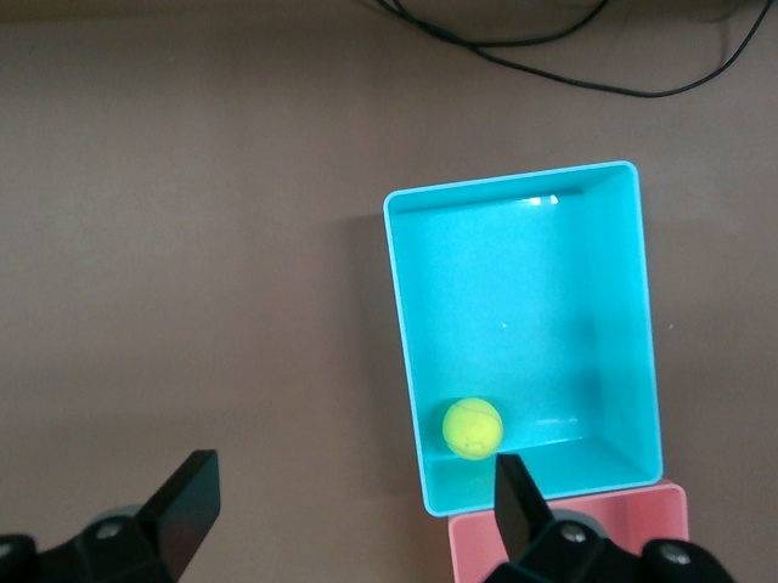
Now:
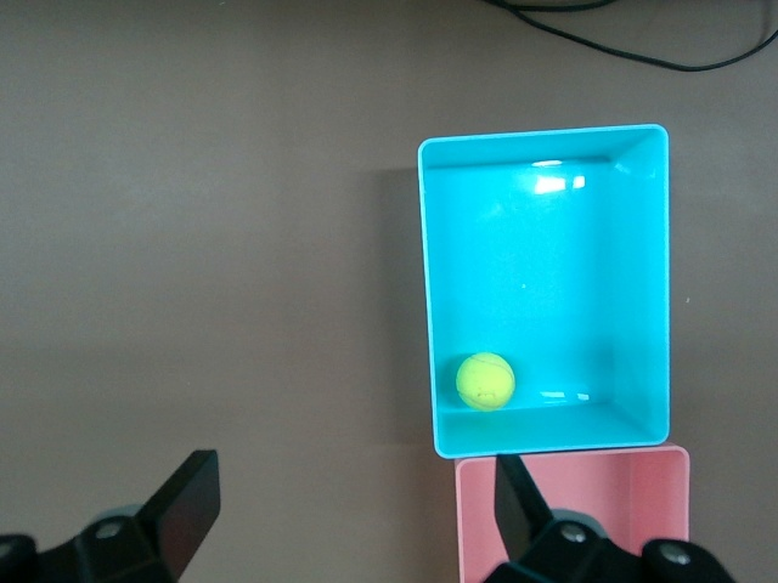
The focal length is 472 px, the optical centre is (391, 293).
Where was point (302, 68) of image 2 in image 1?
[259, 119]
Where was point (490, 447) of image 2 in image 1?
[483, 500]
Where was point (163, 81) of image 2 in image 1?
[116, 142]
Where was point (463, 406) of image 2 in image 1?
[451, 454]
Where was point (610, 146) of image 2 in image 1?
[581, 181]
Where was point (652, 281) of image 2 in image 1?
[633, 317]
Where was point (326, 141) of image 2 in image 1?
[290, 192]
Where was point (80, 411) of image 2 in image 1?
[52, 489]
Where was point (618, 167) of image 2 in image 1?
[590, 198]
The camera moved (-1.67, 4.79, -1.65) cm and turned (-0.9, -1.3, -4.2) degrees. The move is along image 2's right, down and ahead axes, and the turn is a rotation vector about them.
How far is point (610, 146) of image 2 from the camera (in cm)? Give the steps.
In image 1: (581, 181)
Lens distortion: small
With the camera's turn undone = (581, 181) rotated by (0.9, 1.3, 4.2) degrees = (602, 187)
Disparity in y = 187 - 146 = 41 px
Pixels from centre = 187 - 293 = -106 px
Depth = (focal length * move down - pixels from centre * move ahead) / disparity = (472 * 4.79 - (-106) * (-1.65)) / 41 = (2260.88 - 174.9) / 41 = 2085.98 / 41 = 50.9 cm
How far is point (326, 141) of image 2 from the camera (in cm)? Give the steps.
In image 1: (290, 192)
Lens distortion: small
With the camera's turn undone = (290, 192) rotated by (0.9, 1.3, 4.2) degrees = (309, 178)
Disparity in y = 178 - 141 = 37 px
Pixels from centre = 178 - 293 = -115 px
Depth = (focal length * move down - pixels from centre * move ahead) / disparity = (472 * 4.79 - (-115) * (-1.65)) / 37 = (2260.88 - 189.75) / 37 = 2071.13 / 37 = 56.0 cm
